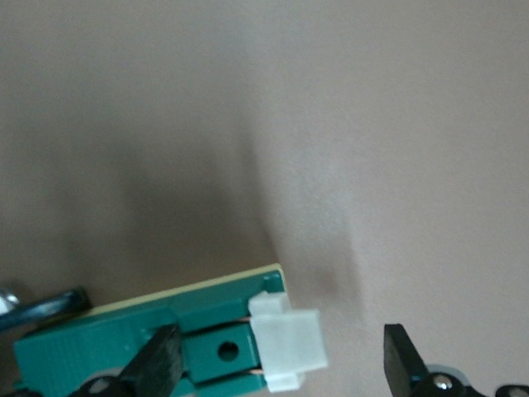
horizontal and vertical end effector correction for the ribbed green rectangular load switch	Left by 9.8 cm and down by 0.5 cm
